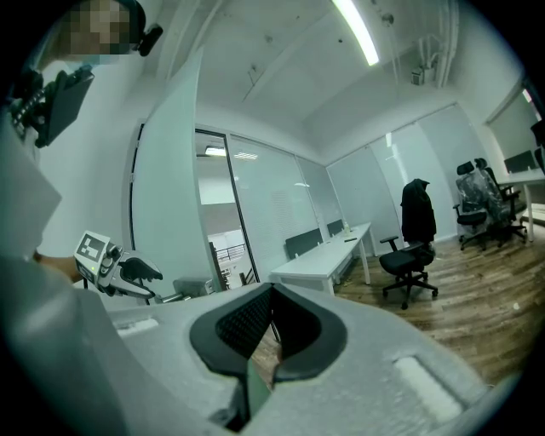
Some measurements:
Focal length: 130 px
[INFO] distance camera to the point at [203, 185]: 1.00 metres
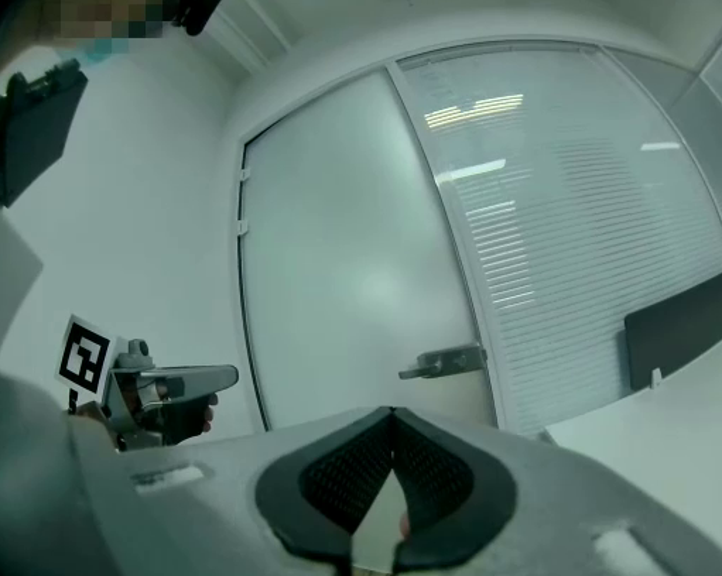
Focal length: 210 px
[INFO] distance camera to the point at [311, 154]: 0.85 metres
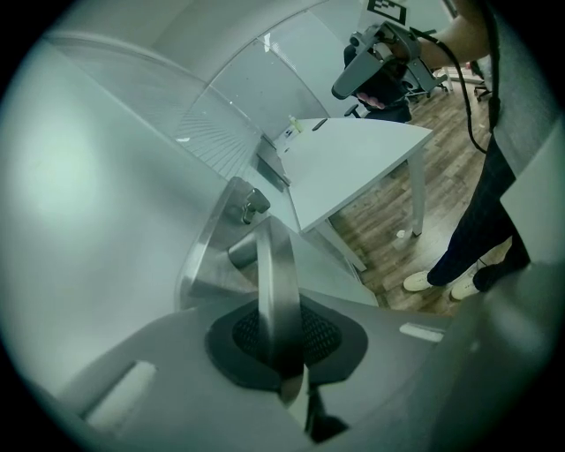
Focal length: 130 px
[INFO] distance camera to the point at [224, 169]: 0.35 metres
